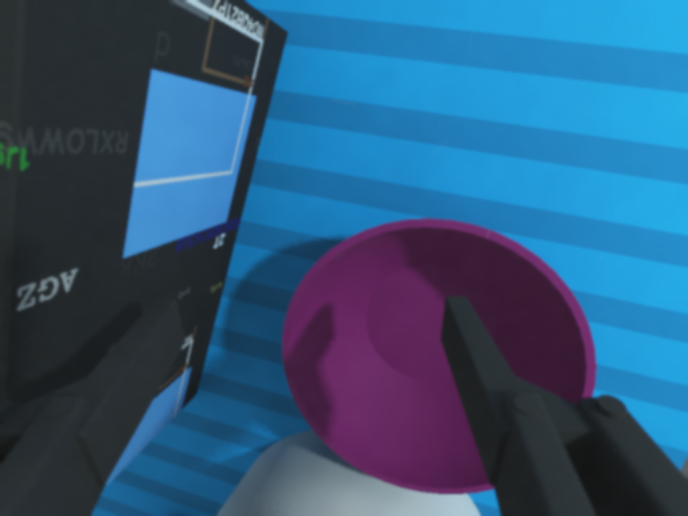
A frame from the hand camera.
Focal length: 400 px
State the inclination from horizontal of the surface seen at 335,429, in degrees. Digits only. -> 75
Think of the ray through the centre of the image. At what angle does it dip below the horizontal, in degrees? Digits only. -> 69
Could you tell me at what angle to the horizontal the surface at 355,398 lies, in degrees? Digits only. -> 55
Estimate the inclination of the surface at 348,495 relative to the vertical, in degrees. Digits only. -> 4
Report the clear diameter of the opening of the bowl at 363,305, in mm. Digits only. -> 103
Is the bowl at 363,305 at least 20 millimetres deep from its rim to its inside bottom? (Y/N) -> Y
